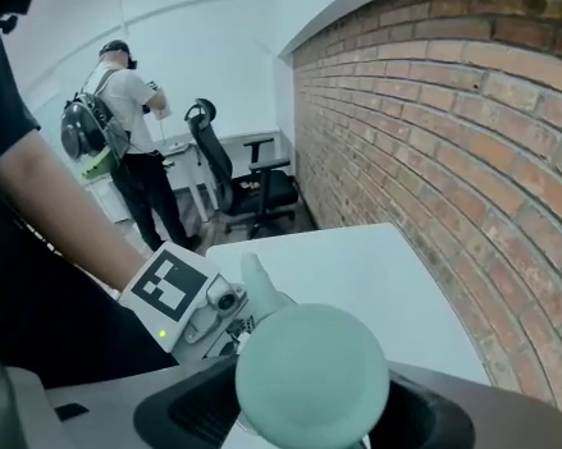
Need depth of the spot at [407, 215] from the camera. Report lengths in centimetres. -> 50
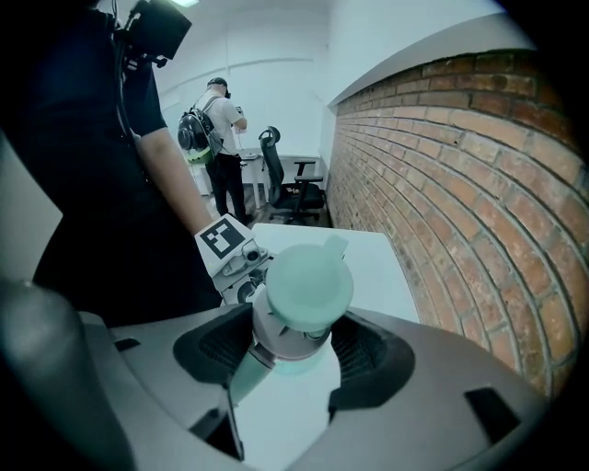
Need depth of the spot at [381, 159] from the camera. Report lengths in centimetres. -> 59
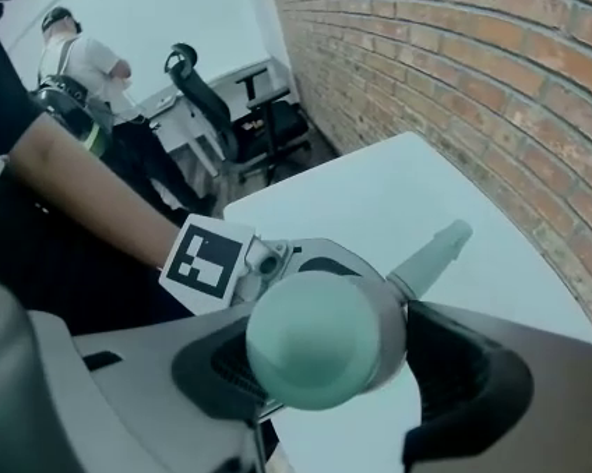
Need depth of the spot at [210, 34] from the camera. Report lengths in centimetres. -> 135
